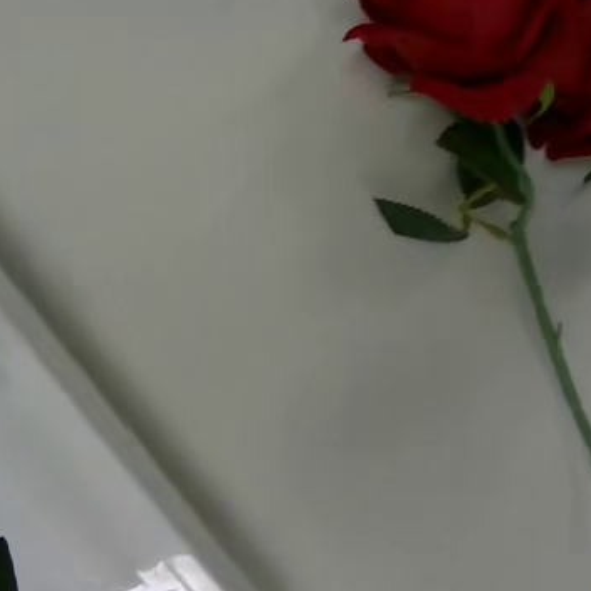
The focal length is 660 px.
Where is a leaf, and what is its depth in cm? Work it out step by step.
Location: (408, 222)
Endpoints: (381, 214), (465, 237)
Span in pixels = sqrt((465 - 381)**2 + (237 - 214)**2) = 87 px
Real span ~ 4.4 cm
Distance = focal length * real span / span in pixels = 660 * 4.4 / 87 = 33.4 cm
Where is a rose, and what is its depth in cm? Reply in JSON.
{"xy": [467, 14], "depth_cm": 23.7}
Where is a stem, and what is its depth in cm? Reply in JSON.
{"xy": [517, 237], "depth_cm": 32.6}
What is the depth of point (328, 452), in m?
0.319
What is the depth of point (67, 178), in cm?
28.0
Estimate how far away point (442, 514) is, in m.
0.336
